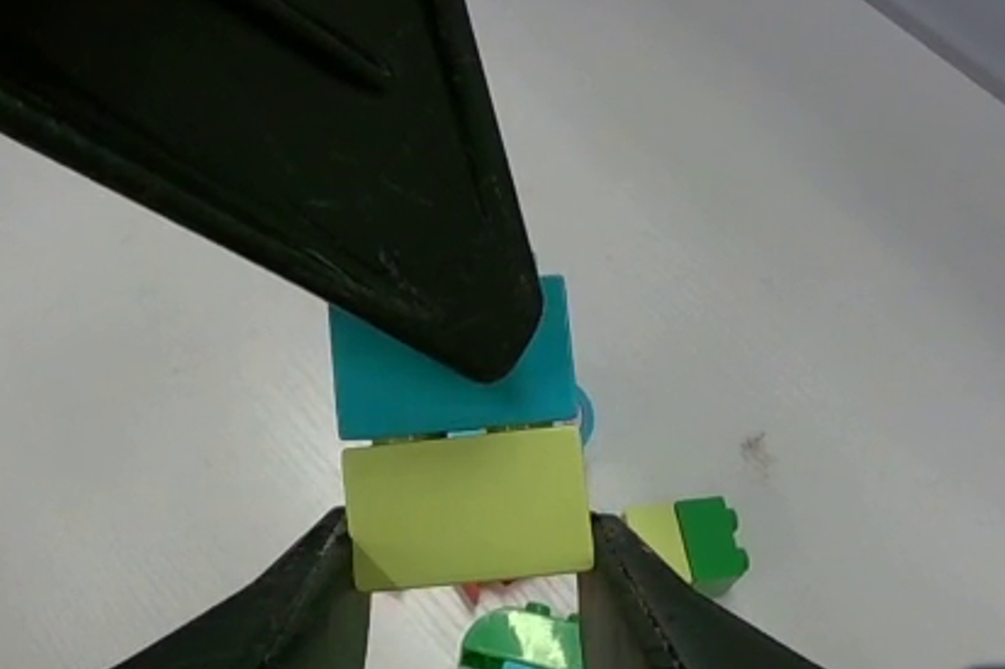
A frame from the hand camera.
What's the real length of the yellow-green brick near column 483, row 504, longest dimension in meters?
0.031 m.
Hey, how wide's the yellow-green brick near column 483, row 504 in meters?
0.019 m.
Depth check: which is nearer the camera, the green brick near column 709, row 524 or the yellow-green brick near column 483, row 504?
The yellow-green brick.
